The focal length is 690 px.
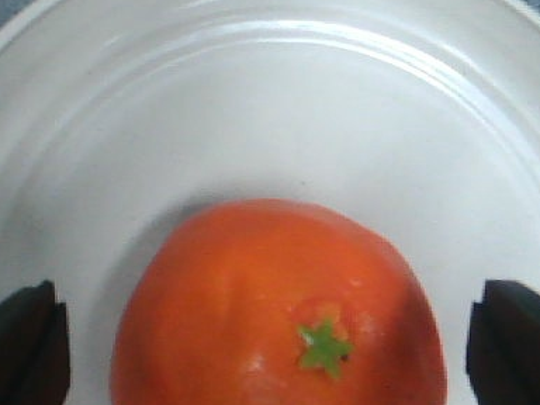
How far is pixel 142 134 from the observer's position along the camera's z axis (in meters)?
0.188

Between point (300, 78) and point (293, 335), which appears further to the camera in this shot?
point (300, 78)

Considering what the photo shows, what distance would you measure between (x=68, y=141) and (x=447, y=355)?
0.118 m

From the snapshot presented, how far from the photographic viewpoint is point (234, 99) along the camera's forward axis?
7.68 inches

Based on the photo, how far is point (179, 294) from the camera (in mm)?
130

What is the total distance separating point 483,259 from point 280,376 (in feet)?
0.327

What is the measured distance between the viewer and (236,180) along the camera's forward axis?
0.625 ft

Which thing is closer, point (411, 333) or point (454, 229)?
point (411, 333)

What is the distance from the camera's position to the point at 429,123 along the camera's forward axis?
0.205m

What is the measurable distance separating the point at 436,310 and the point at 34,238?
11.0 cm

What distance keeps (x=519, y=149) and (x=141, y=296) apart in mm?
124

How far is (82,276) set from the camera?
6.99 inches

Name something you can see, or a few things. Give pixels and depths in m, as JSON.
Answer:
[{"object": "orange", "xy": [280, 364], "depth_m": 0.122}, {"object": "plate", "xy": [283, 44], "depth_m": 0.198}]

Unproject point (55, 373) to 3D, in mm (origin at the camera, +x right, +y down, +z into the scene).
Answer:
(-33, 26, 107)

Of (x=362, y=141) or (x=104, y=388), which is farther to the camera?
(x=362, y=141)

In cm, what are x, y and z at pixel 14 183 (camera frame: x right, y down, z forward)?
(-6.5, -0.5, 17.7)

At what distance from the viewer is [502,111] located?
0.661 feet

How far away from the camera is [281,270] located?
129mm
